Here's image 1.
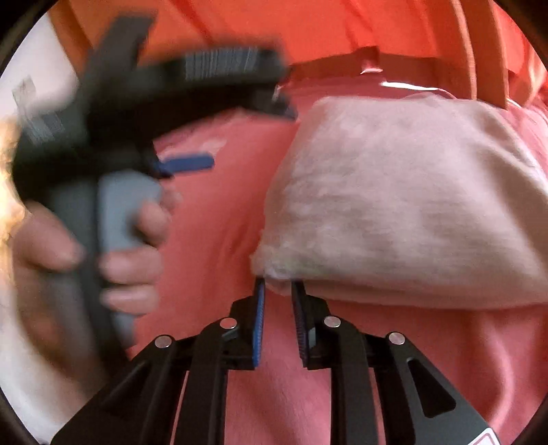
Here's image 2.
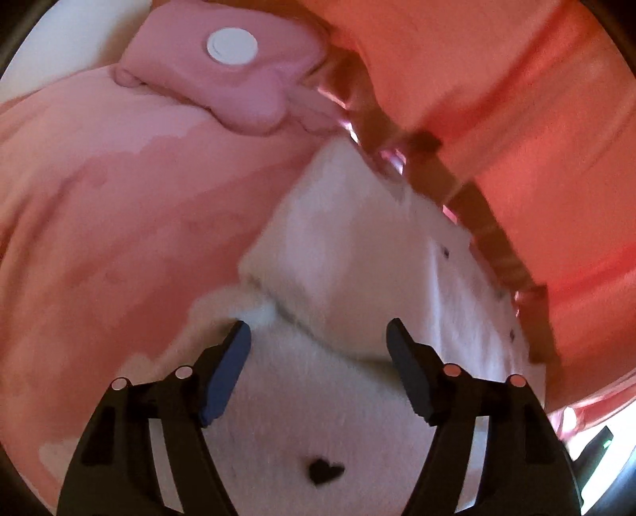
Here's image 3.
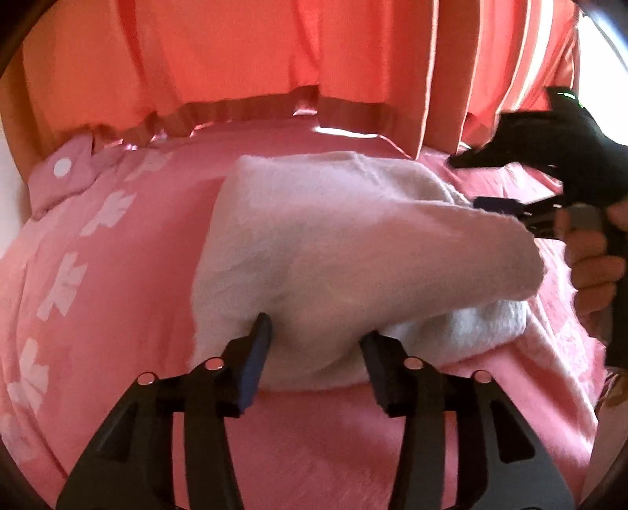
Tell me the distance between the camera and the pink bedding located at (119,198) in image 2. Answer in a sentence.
The depth of the pink bedding located at (119,198) in image 2 is 110 millimetres.
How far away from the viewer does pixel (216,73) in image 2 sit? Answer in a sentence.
Pixel (216,73) in image 2 appears at a camera distance of 159 millimetres.
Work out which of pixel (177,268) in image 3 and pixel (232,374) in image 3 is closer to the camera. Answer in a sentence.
Comparing how far pixel (177,268) in image 3 and pixel (232,374) in image 3 are from the camera, the nearer is pixel (232,374) in image 3.
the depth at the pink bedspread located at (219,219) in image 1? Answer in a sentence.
In camera coordinates, the pink bedspread located at (219,219) in image 1 has a depth of 194 millimetres.
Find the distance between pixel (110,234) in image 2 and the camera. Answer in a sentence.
From where the picture was taken, pixel (110,234) in image 2 is about 99 millimetres away.
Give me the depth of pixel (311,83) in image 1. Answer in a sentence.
Relative to the camera, pixel (311,83) in image 1 sits at a depth of 378 millimetres.
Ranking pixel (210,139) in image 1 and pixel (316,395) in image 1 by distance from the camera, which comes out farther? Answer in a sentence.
Looking at pixel (210,139) in image 1 and pixel (316,395) in image 1, the one further back is pixel (210,139) in image 1.
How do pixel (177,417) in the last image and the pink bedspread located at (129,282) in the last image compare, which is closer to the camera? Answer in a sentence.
Comparing pixel (177,417) in the last image and the pink bedspread located at (129,282) in the last image, the smaller distance from the camera belongs to pixel (177,417) in the last image.
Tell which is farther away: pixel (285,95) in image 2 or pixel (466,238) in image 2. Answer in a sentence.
From the camera's viewpoint, the farther of pixel (285,95) in image 2 and pixel (466,238) in image 2 is pixel (466,238) in image 2.
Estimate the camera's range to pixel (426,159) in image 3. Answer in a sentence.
Pixel (426,159) in image 3 has a depth from the camera of 373 millimetres.
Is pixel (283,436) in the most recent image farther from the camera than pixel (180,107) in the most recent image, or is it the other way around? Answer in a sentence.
Between pixel (283,436) in the most recent image and pixel (180,107) in the most recent image, the greater distance from the camera belongs to pixel (180,107) in the most recent image.
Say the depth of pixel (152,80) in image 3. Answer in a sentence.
Looking through the camera, pixel (152,80) in image 3 is about 273 millimetres away.
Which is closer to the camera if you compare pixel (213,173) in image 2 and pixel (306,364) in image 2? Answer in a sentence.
Between pixel (213,173) in image 2 and pixel (306,364) in image 2, the lens is nearest to pixel (306,364) in image 2.
